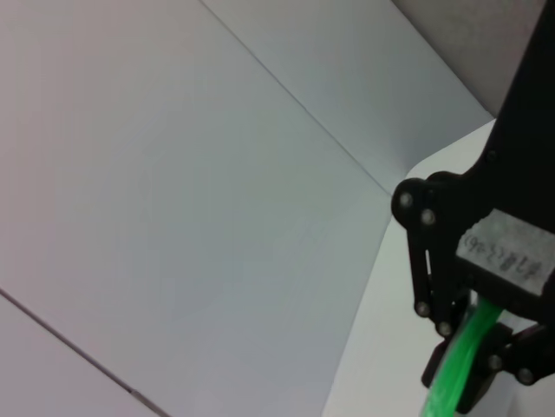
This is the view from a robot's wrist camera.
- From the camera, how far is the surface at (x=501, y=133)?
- 4.7in
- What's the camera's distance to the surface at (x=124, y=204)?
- 19.7in
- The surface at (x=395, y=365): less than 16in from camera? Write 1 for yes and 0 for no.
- 0
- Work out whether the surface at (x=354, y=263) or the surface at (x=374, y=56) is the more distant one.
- the surface at (x=374, y=56)
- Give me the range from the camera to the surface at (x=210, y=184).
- 22.6in
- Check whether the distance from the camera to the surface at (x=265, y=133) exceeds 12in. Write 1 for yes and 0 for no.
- 1
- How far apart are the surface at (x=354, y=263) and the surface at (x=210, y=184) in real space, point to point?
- 8.8in
